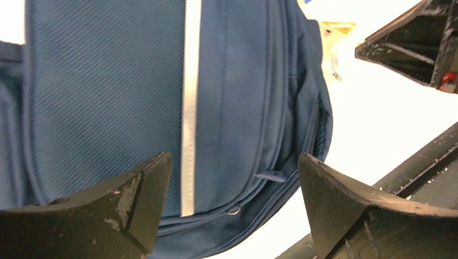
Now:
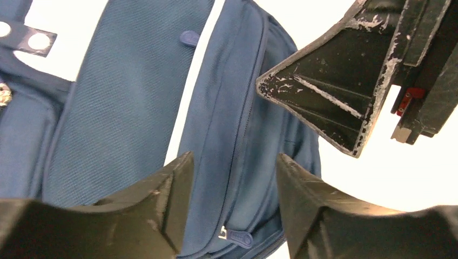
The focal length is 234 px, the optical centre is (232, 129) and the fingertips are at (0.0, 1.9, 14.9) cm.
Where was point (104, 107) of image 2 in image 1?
[82, 71]
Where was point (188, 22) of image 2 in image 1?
out of view
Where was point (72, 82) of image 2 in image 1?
[21, 46]
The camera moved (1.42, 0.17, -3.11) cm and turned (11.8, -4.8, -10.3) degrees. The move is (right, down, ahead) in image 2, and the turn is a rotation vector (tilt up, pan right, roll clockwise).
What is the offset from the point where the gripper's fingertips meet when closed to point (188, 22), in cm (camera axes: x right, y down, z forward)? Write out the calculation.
Same point in image 1: out of view, so can't triangulate
Estimated depth: about 21.5 cm
Right of the camera = (x - centre x) * depth / focal length = (188 - 232) * 21.5 / 234 = -4.0 cm
Down from the camera = (y - centre y) * depth / focal length = (22 - 129) * 21.5 / 234 = -9.8 cm
Offset = (right, down, depth) - fingertips = (-4.0, -9.8, 21.5) - (0.0, 1.9, 14.9) = (-4.0, -11.7, 6.6) cm
Between the fingers? no
